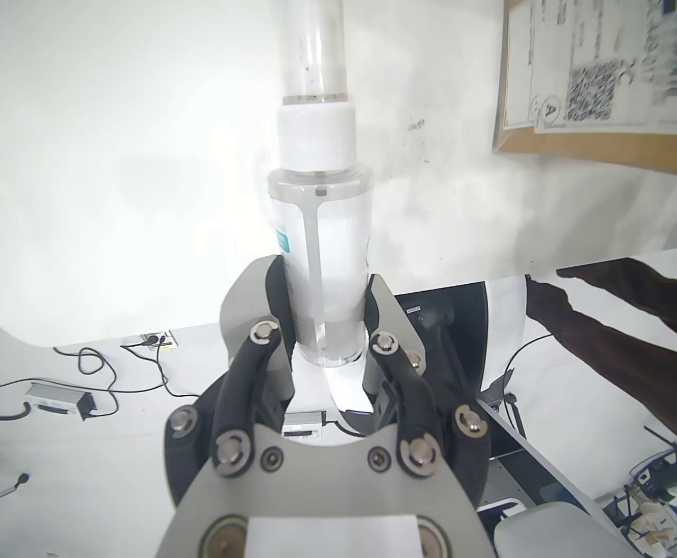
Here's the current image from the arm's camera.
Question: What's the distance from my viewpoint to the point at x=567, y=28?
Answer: ~0.121 metres

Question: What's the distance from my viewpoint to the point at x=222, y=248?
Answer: ~0.218 metres

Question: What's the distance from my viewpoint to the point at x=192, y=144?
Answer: ~0.179 metres

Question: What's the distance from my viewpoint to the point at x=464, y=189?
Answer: ~0.213 metres

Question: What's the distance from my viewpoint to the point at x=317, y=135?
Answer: ~0.074 metres

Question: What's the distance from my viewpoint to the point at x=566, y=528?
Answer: ~0.308 metres

